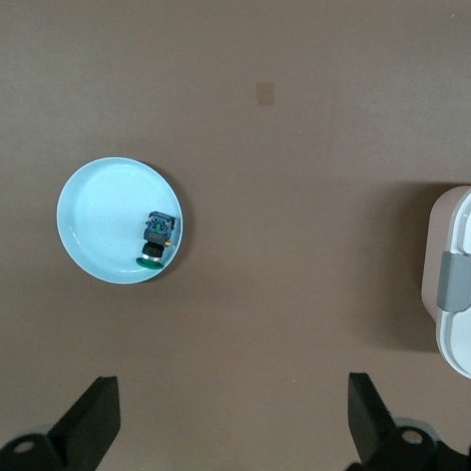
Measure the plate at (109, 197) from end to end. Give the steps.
True span ≈ 18.4 cm
Endpoints: (119, 157), (119, 283)
Apparent span = 283 - 157 = 126 px
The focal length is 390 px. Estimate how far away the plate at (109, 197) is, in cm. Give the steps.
Distance from the camera = focal length · true span / apparent span = 390 · 18.4 / 126 = 57.0 cm
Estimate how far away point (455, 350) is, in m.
0.430
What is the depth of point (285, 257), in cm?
57.5
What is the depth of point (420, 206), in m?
0.552
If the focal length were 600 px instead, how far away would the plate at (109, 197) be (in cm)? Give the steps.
Distance from the camera = focal length · true span / apparent span = 600 · 18.4 / 126 = 87.6 cm
